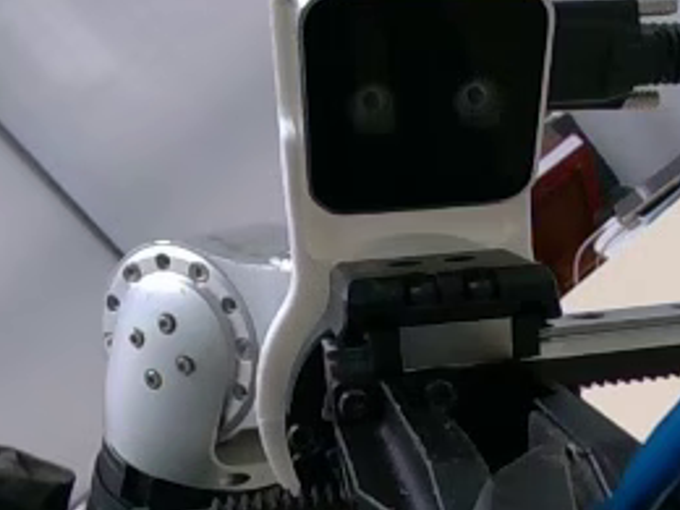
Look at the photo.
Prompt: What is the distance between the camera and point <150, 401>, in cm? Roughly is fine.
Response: Around 29cm.

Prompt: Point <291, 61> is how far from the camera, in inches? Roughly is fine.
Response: It's about 7in away.

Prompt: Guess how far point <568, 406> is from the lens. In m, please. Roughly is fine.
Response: 0.17m.

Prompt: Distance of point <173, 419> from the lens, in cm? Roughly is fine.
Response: Roughly 29cm.

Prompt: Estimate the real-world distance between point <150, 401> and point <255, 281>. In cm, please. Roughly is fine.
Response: Somewhere around 5cm.

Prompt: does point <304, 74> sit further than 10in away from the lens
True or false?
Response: false

